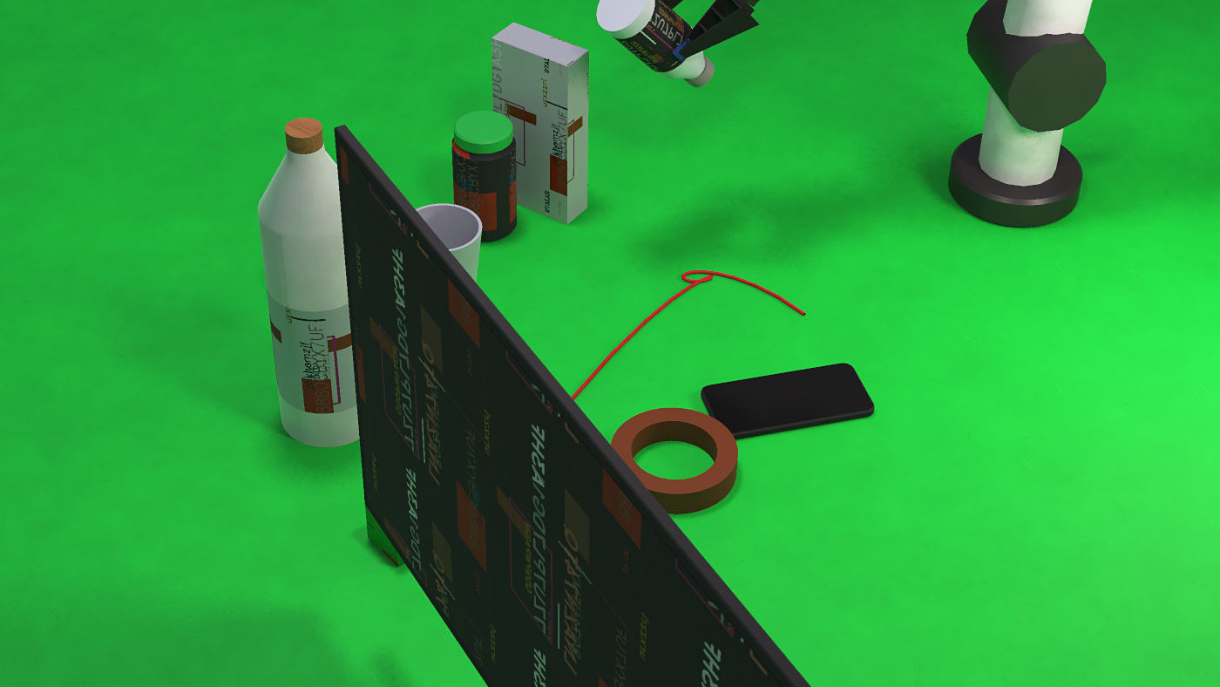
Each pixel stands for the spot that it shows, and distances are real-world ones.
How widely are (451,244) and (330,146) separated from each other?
0.973 feet

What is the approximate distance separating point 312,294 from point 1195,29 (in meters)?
1.210

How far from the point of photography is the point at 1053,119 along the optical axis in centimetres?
204.2

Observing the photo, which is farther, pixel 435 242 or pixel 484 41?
pixel 484 41

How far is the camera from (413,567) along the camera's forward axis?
1.536 meters

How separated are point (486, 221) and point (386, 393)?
61.7cm

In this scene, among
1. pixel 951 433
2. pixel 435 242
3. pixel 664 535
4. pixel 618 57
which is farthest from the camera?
pixel 618 57

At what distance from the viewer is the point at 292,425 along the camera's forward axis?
6.035 ft

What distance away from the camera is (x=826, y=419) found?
73.68 inches

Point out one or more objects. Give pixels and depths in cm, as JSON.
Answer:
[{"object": "box", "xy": [545, 118], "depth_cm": 204.0}, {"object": "phone", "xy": [788, 400], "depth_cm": 188.8}]

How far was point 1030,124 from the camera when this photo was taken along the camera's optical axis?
80.29 inches

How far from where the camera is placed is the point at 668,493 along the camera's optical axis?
5.802 ft

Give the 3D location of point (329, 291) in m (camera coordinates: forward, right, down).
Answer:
(1.733, -0.235, -0.044)

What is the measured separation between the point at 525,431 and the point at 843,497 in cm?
63.0

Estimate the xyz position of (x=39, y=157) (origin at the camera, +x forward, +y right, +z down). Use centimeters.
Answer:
(218.3, -60.3, -19.7)

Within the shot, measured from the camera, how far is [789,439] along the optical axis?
1860 mm

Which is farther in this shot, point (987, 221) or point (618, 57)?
point (618, 57)

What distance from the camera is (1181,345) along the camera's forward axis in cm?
197.2
